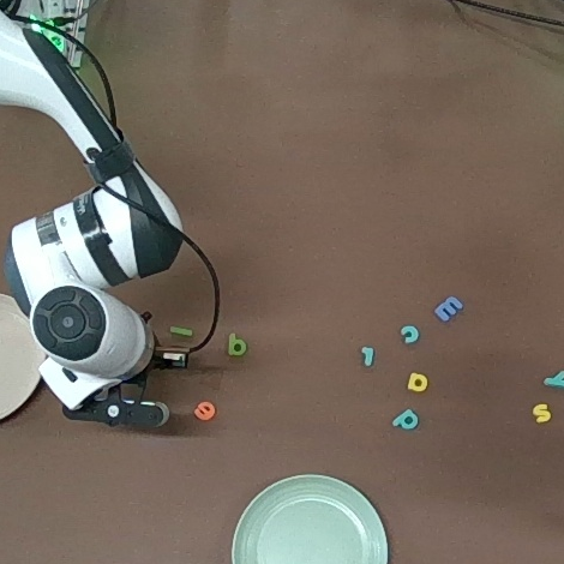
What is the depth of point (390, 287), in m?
1.161
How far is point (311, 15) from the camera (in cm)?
130.6
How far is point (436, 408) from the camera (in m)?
1.099
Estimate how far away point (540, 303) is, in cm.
114.4
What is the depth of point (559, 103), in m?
1.259
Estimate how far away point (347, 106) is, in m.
1.244
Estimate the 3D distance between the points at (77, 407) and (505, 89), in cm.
84.2
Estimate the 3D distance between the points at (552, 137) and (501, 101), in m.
0.103
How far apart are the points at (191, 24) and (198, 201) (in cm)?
33.5
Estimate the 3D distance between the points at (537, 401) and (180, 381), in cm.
50.4
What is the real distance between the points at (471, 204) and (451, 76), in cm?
23.6
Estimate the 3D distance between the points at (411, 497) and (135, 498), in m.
0.372
